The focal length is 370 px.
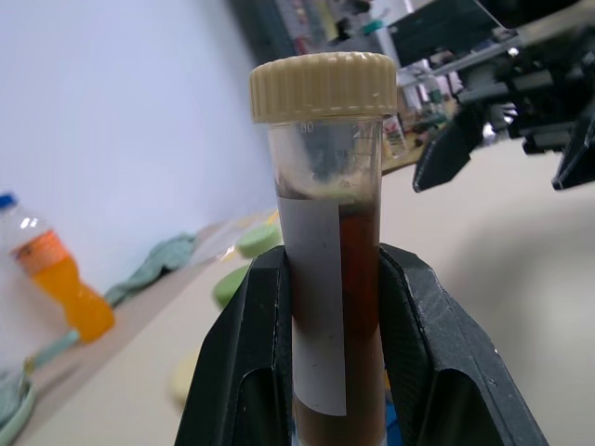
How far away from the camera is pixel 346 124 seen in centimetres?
7.4

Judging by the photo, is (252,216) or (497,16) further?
(252,216)

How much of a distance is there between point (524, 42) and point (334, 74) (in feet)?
0.627

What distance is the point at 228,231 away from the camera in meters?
0.779

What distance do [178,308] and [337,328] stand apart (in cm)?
48.8

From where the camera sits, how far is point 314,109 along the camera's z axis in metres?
0.072

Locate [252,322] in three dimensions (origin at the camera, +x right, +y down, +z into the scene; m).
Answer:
(-0.008, 0.018, 0.067)

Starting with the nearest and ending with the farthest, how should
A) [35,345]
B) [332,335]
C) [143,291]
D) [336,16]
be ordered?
[332,335] < [35,345] < [143,291] < [336,16]

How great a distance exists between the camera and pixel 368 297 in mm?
86

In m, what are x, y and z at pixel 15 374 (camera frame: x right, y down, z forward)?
(-0.327, 0.174, 0.423)

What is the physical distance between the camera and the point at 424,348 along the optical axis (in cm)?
6.1

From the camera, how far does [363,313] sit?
0.285 feet

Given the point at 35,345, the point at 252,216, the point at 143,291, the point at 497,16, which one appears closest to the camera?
the point at 497,16

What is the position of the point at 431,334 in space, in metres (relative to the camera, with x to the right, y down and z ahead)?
(0.023, 0.019, 0.062)

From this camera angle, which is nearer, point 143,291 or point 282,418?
point 282,418

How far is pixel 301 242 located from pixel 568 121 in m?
0.197

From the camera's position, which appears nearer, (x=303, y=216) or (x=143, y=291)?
(x=303, y=216)

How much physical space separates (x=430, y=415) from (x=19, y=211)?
62.2 cm

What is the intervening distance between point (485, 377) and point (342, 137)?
0.164 ft

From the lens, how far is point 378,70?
0.074 metres

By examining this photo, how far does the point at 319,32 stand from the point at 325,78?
131.4 cm

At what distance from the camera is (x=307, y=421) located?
0.099 m

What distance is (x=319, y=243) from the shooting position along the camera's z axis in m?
0.082
